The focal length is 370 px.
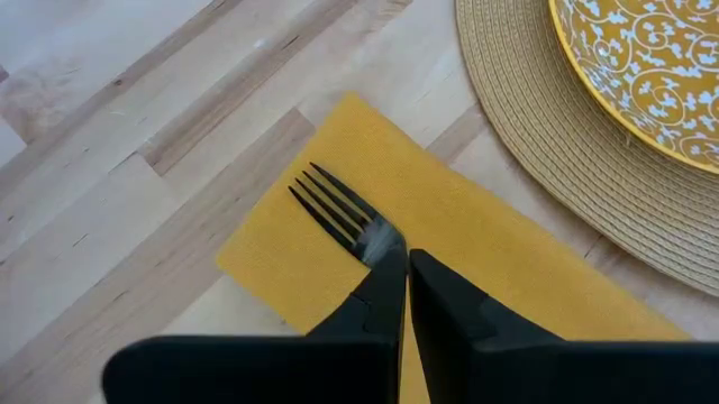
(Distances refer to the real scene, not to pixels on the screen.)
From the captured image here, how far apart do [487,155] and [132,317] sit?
0.205m

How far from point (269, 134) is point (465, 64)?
4.76 inches

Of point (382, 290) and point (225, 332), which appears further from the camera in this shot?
point (225, 332)

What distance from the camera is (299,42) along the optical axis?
8.36 inches

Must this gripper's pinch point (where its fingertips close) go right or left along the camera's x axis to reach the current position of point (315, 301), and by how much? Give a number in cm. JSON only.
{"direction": "left", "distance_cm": 3.4}

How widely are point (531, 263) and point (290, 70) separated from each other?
170 millimetres

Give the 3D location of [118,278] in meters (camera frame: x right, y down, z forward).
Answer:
(-0.125, 0.037, 0.185)

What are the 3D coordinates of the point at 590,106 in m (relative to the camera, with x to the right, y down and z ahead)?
(0.131, -0.058, 0.207)

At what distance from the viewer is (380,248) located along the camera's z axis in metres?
0.187

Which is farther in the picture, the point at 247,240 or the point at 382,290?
the point at 247,240

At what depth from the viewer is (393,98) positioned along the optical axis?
0.681 ft

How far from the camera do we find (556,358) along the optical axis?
1.35 inches

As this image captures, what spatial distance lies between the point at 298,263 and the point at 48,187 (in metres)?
0.140

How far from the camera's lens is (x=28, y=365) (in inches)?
6.95

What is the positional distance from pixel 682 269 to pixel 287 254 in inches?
8.27

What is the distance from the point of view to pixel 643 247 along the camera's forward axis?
194 millimetres

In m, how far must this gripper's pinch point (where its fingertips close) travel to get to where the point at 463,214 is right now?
0.095

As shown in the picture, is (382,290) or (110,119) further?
(110,119)

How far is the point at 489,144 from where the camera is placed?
20.4cm

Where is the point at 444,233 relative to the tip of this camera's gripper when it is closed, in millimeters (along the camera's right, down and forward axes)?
(33, -5, 82)

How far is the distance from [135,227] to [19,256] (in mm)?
59

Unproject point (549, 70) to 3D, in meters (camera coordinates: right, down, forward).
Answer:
(0.110, -0.080, 0.211)

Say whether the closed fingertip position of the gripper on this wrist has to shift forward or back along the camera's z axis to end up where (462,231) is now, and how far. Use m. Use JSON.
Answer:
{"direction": "forward", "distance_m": 0.082}

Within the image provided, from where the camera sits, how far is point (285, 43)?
212 mm

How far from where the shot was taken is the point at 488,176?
0.201m
